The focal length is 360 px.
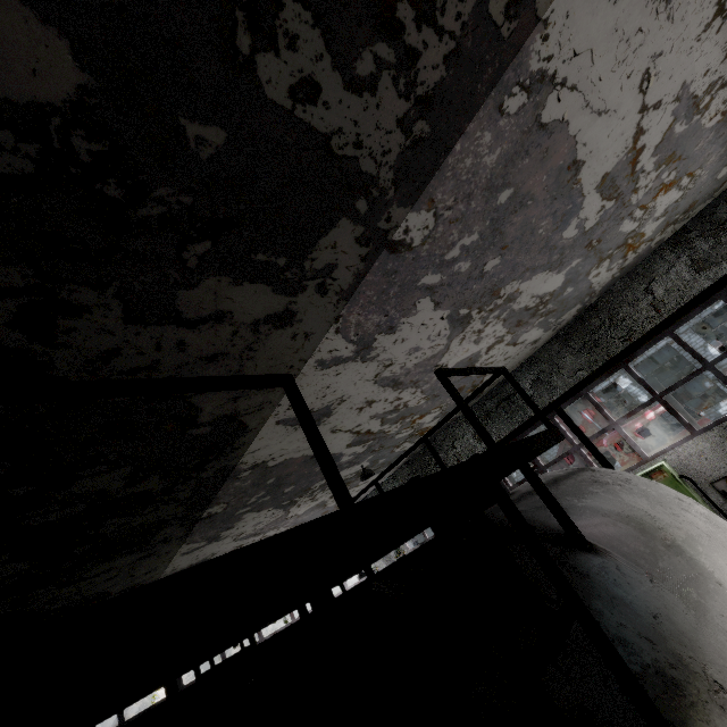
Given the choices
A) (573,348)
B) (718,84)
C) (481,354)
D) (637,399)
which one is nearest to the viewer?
(718,84)

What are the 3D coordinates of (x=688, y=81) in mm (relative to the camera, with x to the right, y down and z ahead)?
(4519, -3919, 5047)

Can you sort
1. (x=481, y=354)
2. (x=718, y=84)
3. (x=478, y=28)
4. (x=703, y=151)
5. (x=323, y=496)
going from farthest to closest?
(x=323, y=496)
(x=481, y=354)
(x=703, y=151)
(x=718, y=84)
(x=478, y=28)

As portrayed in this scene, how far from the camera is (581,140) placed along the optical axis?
16.2 feet

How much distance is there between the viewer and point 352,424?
30.2 feet

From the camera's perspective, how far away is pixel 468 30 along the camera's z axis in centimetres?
312

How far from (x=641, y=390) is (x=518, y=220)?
101 feet

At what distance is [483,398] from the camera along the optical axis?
13.4 m

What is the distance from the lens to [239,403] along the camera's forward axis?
5.96m

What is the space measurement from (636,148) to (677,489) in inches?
326

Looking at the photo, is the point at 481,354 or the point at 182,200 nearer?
the point at 182,200

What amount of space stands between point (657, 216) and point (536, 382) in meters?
5.58

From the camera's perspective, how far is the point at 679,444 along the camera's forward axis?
376 inches

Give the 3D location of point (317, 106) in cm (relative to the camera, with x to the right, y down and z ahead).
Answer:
(-38, -214, 302)

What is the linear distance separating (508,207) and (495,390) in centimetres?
879

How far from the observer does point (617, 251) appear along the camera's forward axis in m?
8.67

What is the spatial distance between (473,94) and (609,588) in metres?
4.47

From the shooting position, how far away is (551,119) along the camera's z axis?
173 inches

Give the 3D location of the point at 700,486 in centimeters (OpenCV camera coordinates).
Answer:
(856, 313, 924)

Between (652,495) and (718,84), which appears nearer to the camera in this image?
(652,495)

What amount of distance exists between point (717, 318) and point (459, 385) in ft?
145

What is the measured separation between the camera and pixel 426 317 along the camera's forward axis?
6715mm

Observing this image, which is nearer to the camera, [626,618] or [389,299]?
[626,618]
